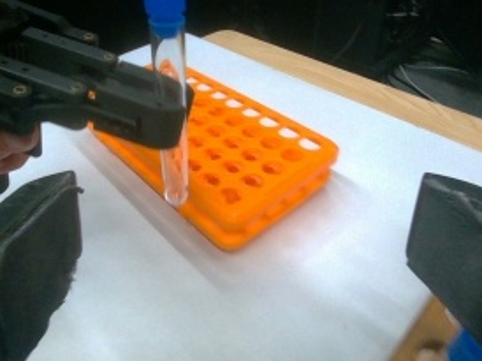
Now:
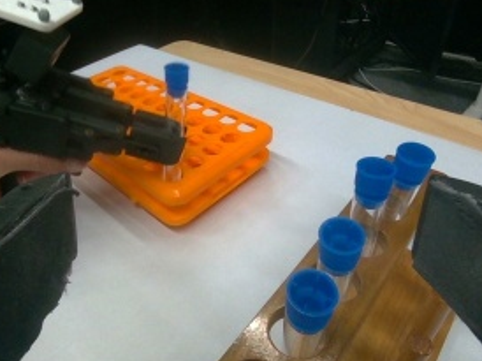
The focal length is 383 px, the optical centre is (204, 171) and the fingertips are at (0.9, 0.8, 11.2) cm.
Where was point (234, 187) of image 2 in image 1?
[292, 209]
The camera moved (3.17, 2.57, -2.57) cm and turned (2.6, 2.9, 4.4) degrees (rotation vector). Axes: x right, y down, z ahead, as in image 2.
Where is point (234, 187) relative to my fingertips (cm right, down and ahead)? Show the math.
In image 1: (292, 209)
Lens distortion: small
Corrected for the turn = (292, 209) rotated by (-2.6, -2.9, -4.4) degrees = (276, 220)
Parallax in x = 276 - 234 = 42 px
Pixels from centre = 276 - 204 = 72 px
Depth = (focal length * move right - pixels from centre * move ahead) / parallax = (383 * 3.17 - 72 * (-2.57)) / 42 = (1214.11 - (-185.04)) / 42 = 1399.15 / 42 = 33.3 cm
Right of the camera = (x - centre x) * depth / focal length = (234 - 204) * 33.3 / 383 = 2.6 cm
Down from the camera = (y - centre y) * depth / focal length = (187 - 171) * 33.3 / 383 = 1.4 cm
Offset = (right, down, depth) - fingertips = (2.6, 1.4, 33.3) - (0.9, 0.8, 11.2) = (1.7, 0.6, 22.1) cm
Between the fingers? no
